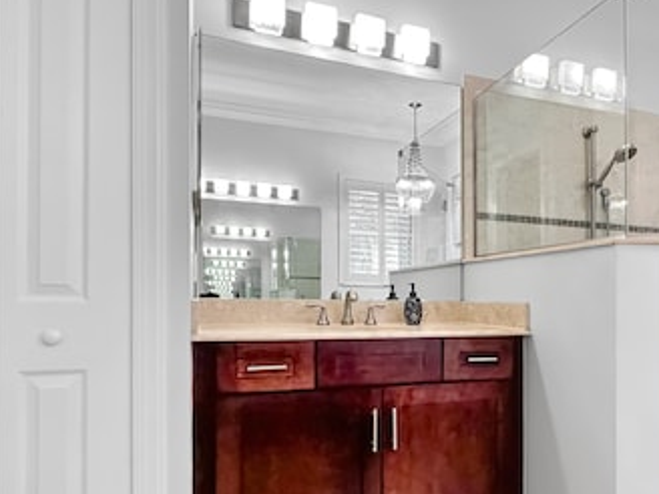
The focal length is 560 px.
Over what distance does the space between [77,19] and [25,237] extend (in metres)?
0.57

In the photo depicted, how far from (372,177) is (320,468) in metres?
1.32

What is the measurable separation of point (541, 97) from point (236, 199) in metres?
1.44

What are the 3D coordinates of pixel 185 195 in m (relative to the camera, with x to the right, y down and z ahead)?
(-0.37, -0.13, 1.62)

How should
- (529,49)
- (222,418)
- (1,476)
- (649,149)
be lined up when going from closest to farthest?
1. (1,476)
2. (222,418)
3. (649,149)
4. (529,49)

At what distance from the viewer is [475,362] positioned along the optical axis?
2.01 metres

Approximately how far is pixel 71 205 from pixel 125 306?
28 cm

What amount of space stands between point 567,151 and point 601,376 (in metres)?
1.15

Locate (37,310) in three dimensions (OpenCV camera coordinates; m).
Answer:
(-0.70, 0.17, 1.52)

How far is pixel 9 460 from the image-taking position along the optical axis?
1.46 metres

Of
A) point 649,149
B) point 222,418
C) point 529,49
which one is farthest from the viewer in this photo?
point 529,49

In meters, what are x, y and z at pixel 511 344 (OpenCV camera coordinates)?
(0.72, 0.39, 2.08)

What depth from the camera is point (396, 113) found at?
263 cm

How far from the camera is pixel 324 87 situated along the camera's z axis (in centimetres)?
254

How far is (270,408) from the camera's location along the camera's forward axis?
179 cm

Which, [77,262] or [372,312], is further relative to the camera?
[372,312]

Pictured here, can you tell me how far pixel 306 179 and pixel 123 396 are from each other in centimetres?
125

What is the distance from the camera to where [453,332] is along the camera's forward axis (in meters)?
1.99

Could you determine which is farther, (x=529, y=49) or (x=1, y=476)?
(x=529, y=49)

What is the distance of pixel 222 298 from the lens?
231cm

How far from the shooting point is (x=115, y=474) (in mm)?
1513

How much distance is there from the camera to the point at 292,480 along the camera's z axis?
178cm

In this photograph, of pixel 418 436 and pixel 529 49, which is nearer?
pixel 418 436
